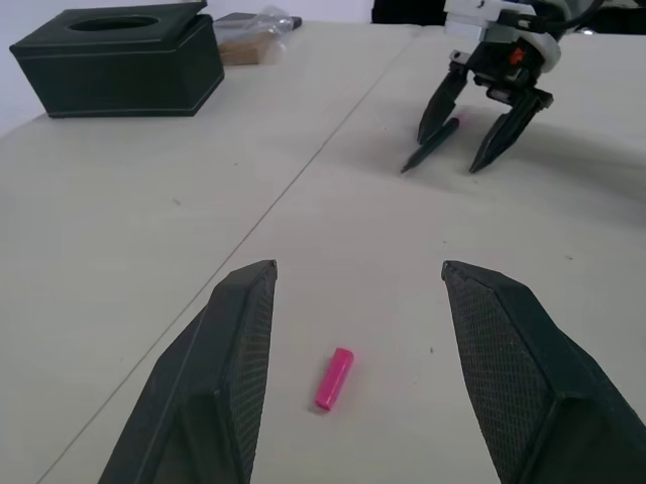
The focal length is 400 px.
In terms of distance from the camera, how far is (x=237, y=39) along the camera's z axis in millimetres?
598

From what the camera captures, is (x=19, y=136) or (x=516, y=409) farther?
(x=19, y=136)

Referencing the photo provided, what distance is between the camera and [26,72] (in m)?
0.476

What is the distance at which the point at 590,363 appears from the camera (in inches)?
2.46

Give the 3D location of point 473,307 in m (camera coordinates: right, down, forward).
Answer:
(0.032, 0.013, 0.085)

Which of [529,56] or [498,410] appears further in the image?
[529,56]

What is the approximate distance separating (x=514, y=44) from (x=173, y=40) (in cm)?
34.9

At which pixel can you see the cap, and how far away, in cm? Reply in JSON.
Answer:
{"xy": [333, 377], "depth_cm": 20.7}

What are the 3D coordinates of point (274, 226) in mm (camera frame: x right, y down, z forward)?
(-39, -14, 311)

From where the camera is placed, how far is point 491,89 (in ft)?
1.100

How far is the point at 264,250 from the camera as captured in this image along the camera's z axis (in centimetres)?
29.2

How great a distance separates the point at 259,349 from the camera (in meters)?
0.079

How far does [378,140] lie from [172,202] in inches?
7.84

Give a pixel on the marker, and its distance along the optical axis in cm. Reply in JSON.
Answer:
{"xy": [432, 146], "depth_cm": 35.7}

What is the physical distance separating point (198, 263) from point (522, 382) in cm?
25.6

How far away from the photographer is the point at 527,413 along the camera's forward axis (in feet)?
0.208

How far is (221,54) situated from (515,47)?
1.353ft

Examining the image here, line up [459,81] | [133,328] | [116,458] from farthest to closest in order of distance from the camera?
[459,81] > [133,328] > [116,458]

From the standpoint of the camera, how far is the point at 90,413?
0.213 m
